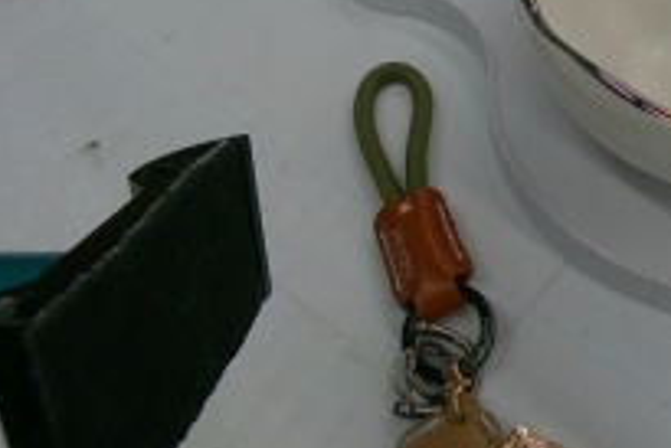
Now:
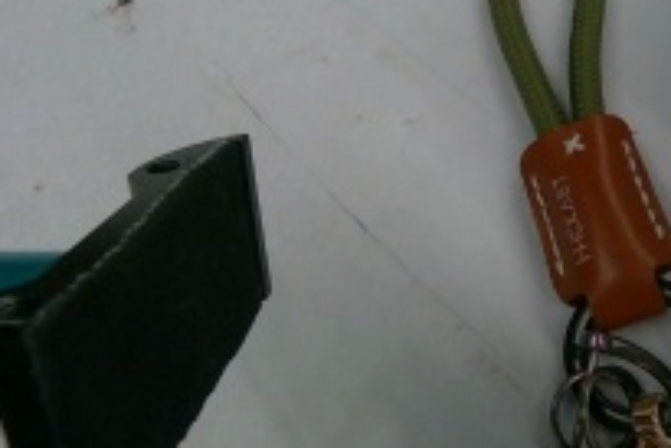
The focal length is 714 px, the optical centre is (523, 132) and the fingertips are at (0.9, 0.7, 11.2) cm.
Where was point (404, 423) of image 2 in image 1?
[296, 399]
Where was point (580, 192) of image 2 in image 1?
[409, 236]
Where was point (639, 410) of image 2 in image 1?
[447, 366]
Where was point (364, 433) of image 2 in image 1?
[270, 408]
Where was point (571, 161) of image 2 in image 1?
[403, 218]
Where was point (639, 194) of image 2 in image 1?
[447, 234]
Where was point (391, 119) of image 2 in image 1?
[288, 207]
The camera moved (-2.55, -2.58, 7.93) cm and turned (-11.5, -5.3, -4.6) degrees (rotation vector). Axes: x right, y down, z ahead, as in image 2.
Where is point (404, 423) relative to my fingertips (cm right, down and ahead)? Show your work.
In image 1: (296, 399)
Lens distortion: small
Corrected for the turn = (296, 399) rotated by (11.5, 5.3, 4.6) degrees = (363, 226)
Disparity in y = 226 - 423 = -197 px
Pixels from centre = 226 - 132 = 94 px
Depth = (focal length * move down - pixels from centre * move ahead) / disparity = (714 * (-2.58) - 94 * 7.93) / (-197) = (-1842.12 - 745.42) / (-197) = -2587.54 / (-197) = 13.1 cm
Right of the camera = (x - centre x) * depth / focal length = (404 - 523) * 13.1 / 714 = -2.2 cm
Down from the camera = (y - centre y) * depth / focal length = (423 - 132) * 13.1 / 714 = 5.3 cm
From the fingertips = (right, down, depth) - fingertips = (-2.2, 5.3, 13.1) - (0.9, 0.7, 11.2) = (-3.1, 4.6, 1.9) cm
Between the fingers? no
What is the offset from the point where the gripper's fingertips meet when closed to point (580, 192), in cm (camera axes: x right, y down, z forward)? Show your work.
In image 1: (409, 236)
Lens distortion: small
Corrected for the turn = (409, 236) rotated by (11.5, 5.3, 4.6) degrees = (475, 85)
Disparity in y = 85 - 192 = -107 px
Pixels from centre = 85 - 132 = -47 px
Depth = (focal length * move down - pixels from centre * move ahead) / disparity = (714 * (-2.58) - (-47) * 7.93) / (-107) = (-1842.12 - (-372.71)) / (-107) = -1469.41 / (-107) = 13.7 cm
Right of the camera = (x - centre x) * depth / focal length = (580 - 523) * 13.7 / 714 = 1.1 cm
Down from the camera = (y - centre y) * depth / focal length = (192 - 132) * 13.7 / 714 = 1.2 cm
From the fingertips = (right, down, depth) - fingertips = (1.1, 1.2, 13.7) - (0.9, 0.7, 11.2) = (0.2, 0.5, 2.5) cm
Between the fingers? no
